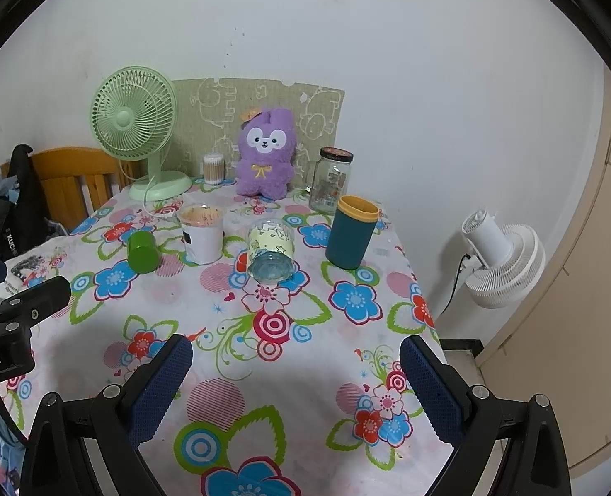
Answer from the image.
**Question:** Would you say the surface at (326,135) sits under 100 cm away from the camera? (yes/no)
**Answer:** Yes

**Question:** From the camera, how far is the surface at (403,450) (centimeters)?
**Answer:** The depth is 18.3 cm.

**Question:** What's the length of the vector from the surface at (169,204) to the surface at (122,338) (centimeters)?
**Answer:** About 36.2 cm.

